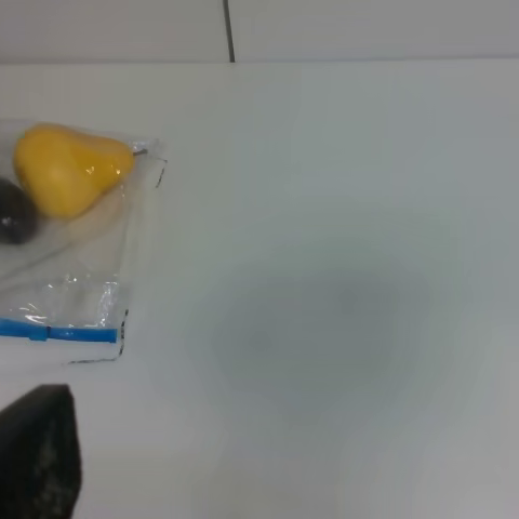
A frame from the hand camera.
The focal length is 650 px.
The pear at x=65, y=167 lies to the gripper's left.
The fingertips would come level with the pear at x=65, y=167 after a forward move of 14.0 inches.
